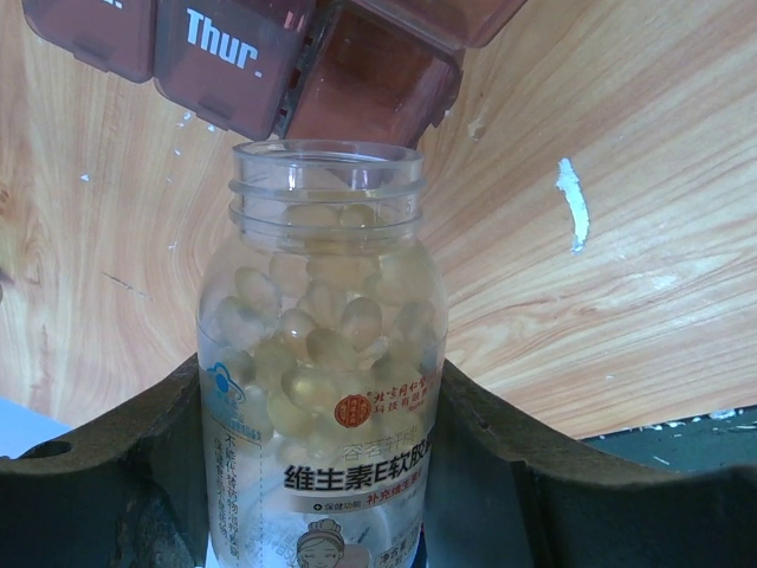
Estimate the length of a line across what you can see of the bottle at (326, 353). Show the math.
Physical size ~ 4.7 cm
Opposite edges: (199, 353), (442, 353)
Size in pixels = 442 - 199 = 243 px
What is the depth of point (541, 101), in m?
0.112
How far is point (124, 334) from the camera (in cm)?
29.2
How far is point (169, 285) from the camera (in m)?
0.231
